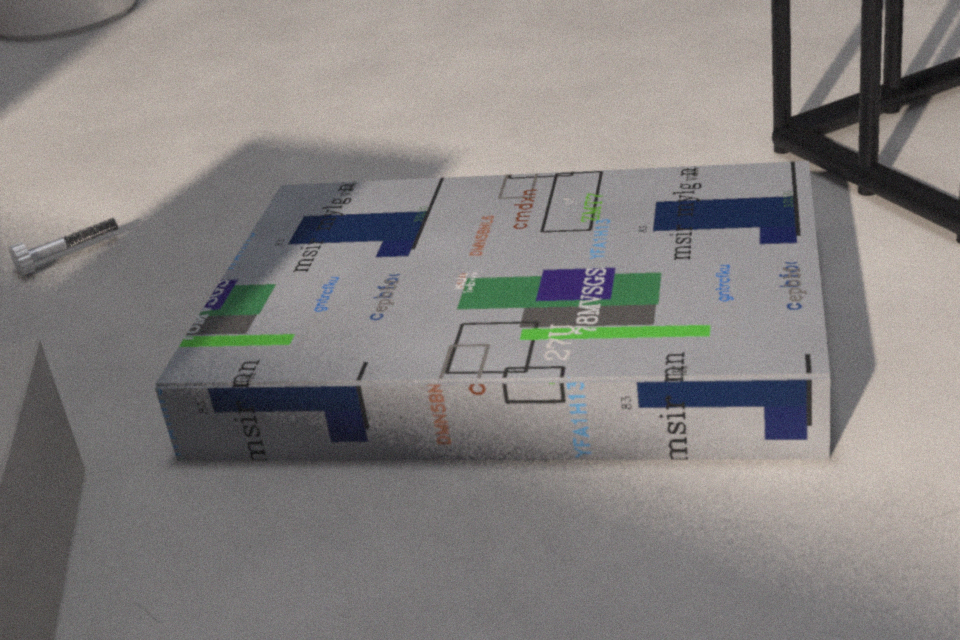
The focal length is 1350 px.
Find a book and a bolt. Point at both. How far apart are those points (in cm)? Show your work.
Book: pixel (516, 322), depth ≈ 36.3 cm
Bolt: pixel (56, 246), depth ≈ 48.3 cm
Gap in the image plane ≈ 16.4 cm
Depth gap = 48.3 − 36.3 = 12.0 cm
Distance = √(gap in the image plane² + depth gap²) = √(16.4² + 12.0²) = 20.3 cm
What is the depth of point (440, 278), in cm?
38.9
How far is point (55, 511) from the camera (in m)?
0.337
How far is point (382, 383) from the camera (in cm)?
34.7
